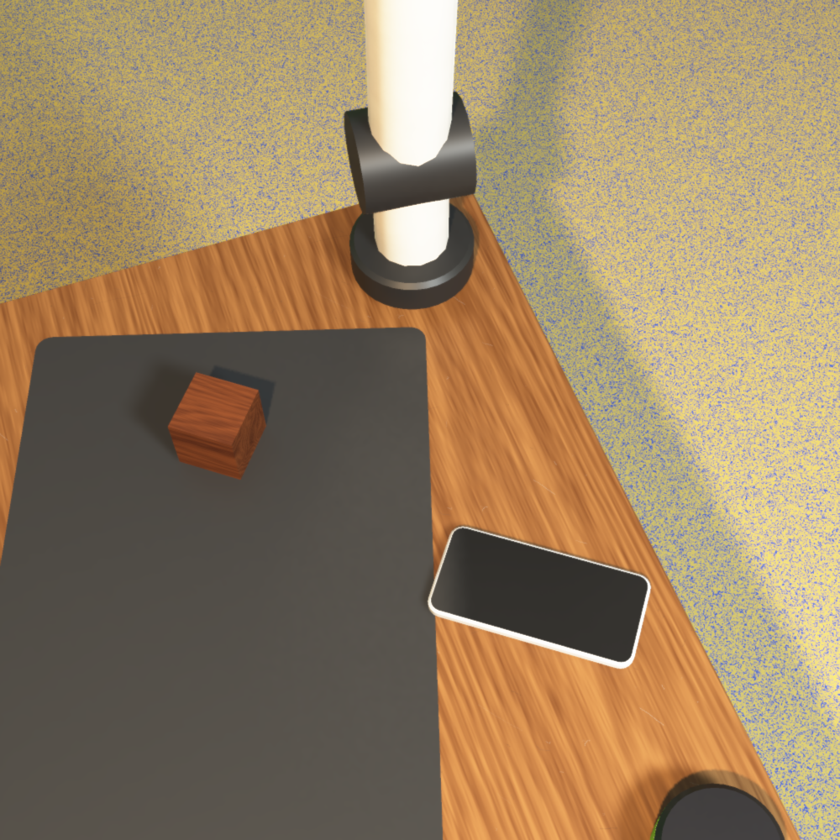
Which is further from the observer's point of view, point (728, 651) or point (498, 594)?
point (728, 651)

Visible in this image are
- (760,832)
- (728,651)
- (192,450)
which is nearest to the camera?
(760,832)

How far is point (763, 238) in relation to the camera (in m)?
2.183

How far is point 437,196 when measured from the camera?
0.993 meters

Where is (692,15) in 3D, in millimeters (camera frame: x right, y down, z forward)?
(529, -784, 2479)

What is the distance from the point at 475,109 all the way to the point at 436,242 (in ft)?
4.481

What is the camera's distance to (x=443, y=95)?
91.2 cm

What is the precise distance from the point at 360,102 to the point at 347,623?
160.8cm

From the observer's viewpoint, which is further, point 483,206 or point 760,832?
point 483,206

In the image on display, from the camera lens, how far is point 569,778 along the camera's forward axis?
0.877m

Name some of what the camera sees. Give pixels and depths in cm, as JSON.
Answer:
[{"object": "phone", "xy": [540, 596], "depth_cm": 93.9}]

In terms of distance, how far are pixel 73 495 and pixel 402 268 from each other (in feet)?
1.064

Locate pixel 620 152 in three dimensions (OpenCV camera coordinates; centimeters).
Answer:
(35.9, -48.0, 229.2)

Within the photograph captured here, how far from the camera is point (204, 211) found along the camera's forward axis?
2.230 meters

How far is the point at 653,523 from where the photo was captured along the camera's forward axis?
189.7cm

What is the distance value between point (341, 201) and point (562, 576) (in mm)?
1406

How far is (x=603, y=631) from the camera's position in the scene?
92.4cm

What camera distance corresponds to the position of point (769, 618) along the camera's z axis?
71.48 inches
